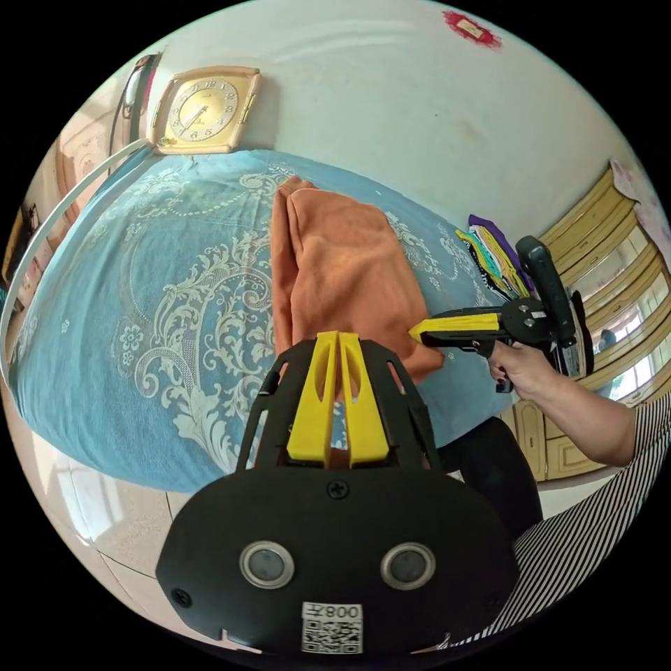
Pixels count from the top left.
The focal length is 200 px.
Query: What's the camera depth reading for the point at (172, 312)? Reply in plain English.
Result: About 10.5 inches from the camera.
Query: Quick one: depth of the point at (372, 444)? Reply in plain English.
Result: It's 2.5 inches away.
Query: Is the distance from the camera to the point at (437, 399) greater than the distance to the point at (419, 235)? Yes or no?
Result: No
Query: Quick one: depth of the point at (477, 303)? Reply in plain English.
Result: 28.4 inches.
Query: How far back from the lens is the point at (208, 189)? Reply in plain English.
Result: The depth is 16.1 inches.
Query: Work out how far the point at (268, 239) is from the camera's viewpoint. Reply in plain English.
Result: 16.4 inches from the camera.
Query: If you stretched a string from the point at (437, 399) straight to the point at (419, 235), how long would it be? Reply in plain English.
Result: approx 27.8 inches
Query: How much is the distance from the point at (268, 239) to the point at (372, 444)? Reply in plain English.
Result: I'd say 19.0 inches.
